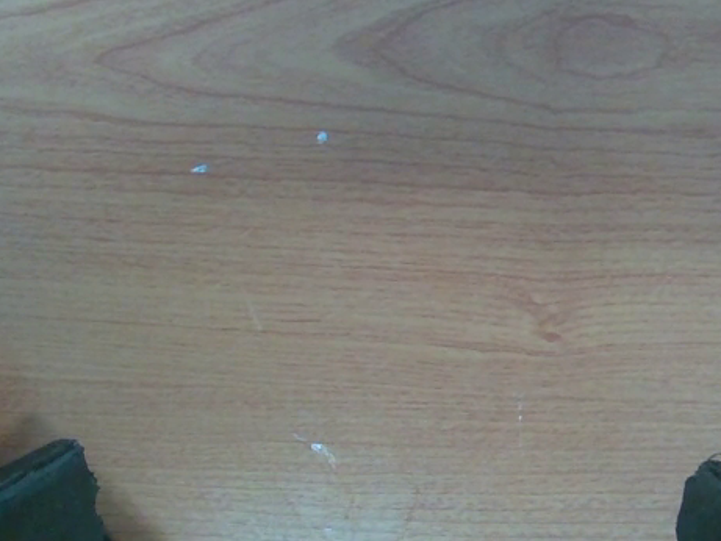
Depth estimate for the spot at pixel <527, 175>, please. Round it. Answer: ~16 cm
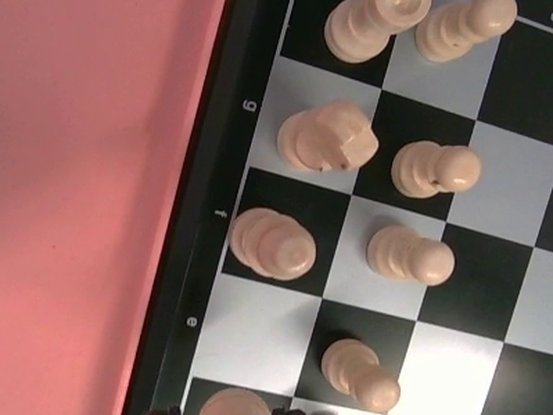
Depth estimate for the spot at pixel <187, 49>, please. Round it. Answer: ~16 cm
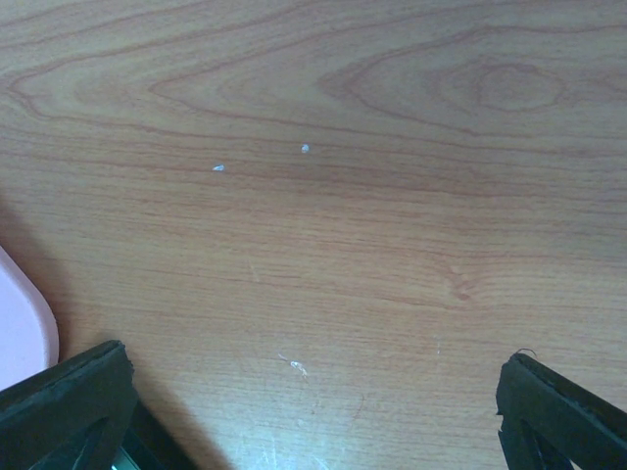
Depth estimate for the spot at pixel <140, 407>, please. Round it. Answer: ~16 cm
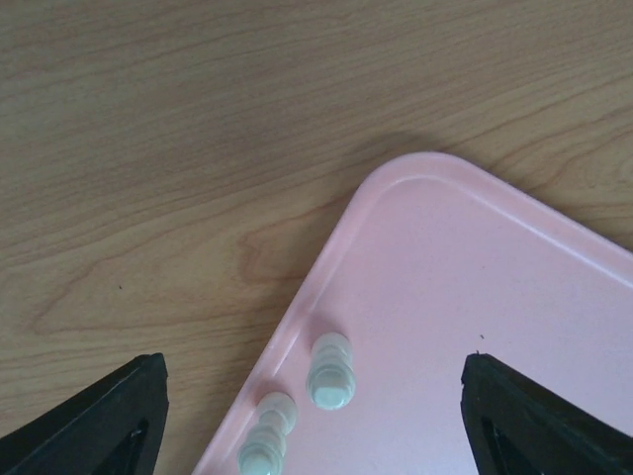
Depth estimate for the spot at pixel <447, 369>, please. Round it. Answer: ~17 cm
